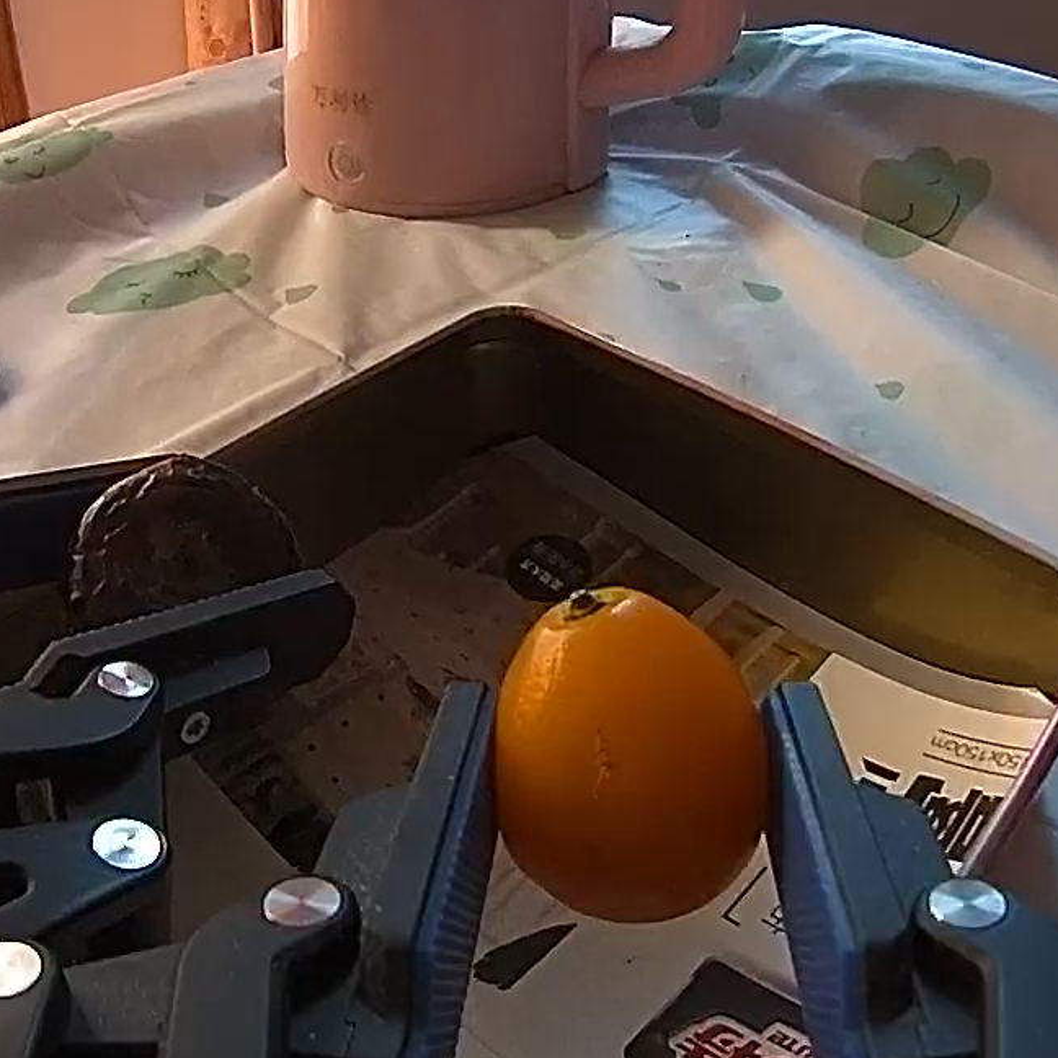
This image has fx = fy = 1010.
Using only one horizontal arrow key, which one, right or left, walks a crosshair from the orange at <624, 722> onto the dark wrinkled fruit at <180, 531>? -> left
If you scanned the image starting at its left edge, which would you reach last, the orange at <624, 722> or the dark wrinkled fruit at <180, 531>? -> the orange
